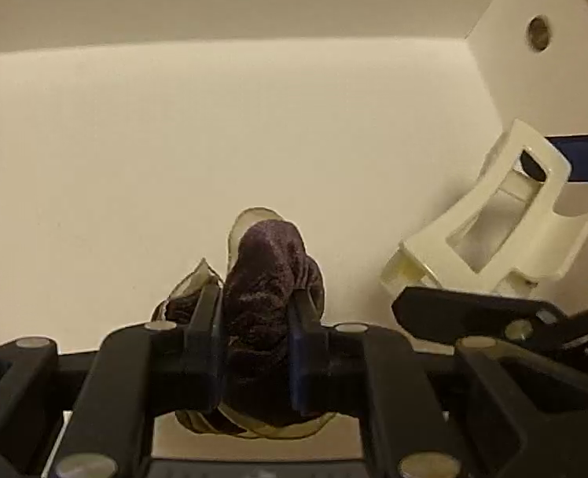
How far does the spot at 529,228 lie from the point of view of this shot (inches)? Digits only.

7.4

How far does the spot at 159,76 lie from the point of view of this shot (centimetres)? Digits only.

29.6

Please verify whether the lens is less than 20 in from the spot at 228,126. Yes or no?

yes

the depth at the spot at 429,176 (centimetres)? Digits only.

31.7

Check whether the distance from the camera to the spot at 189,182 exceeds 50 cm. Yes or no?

no

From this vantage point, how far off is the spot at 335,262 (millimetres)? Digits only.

283

